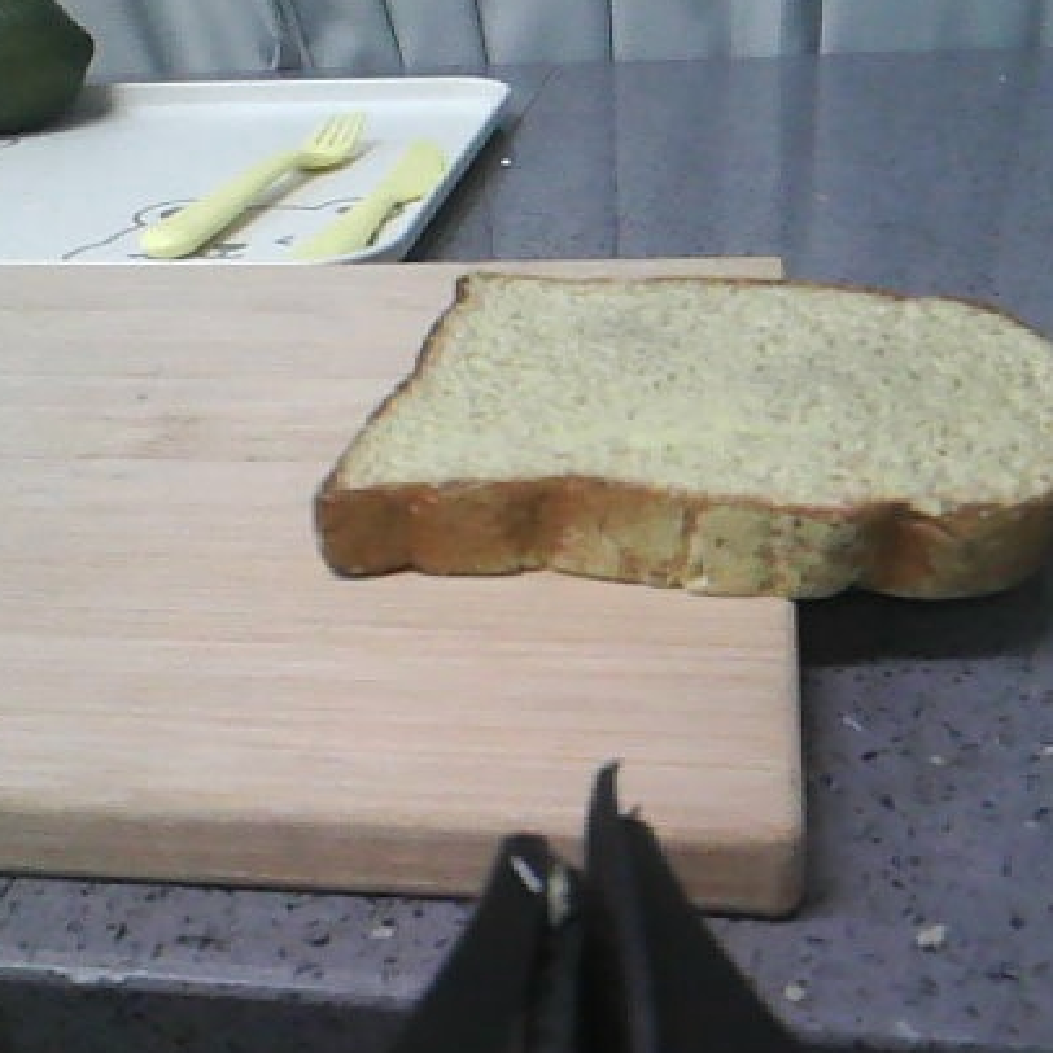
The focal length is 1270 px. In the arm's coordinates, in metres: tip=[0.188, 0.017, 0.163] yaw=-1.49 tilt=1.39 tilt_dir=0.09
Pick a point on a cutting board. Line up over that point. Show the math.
Cutting board: at (47, 634)
Going straight down, the gripper lands: below the image
Error right in the image ≈ -0.098 m
Error up in the image ≈ 0.111 m
Image right, in the arm's axes = (cos(yaw), sin(yaw)) = (cos(-1.49), sin(-1.49)) = (0.081, -0.997)
Image up, in the arm's axes = (-sin(yaw), cos(yaw)) = (0.997, 0.081)
Move = error right × image right + error up × image up = -0.098 × (0.081, -0.997) + 0.111 × (0.997, 0.081) = (0.103, 0.107) m
Goal = tip + move = (0.188, 0.017) + (0.103, 0.107) = (0.291, 0.124) m
Length of the move = √(0.103² + 0.107²) = 0.149 m
Already lined up (within 0.02 m)? 0.149 ≥ 0.02, so no
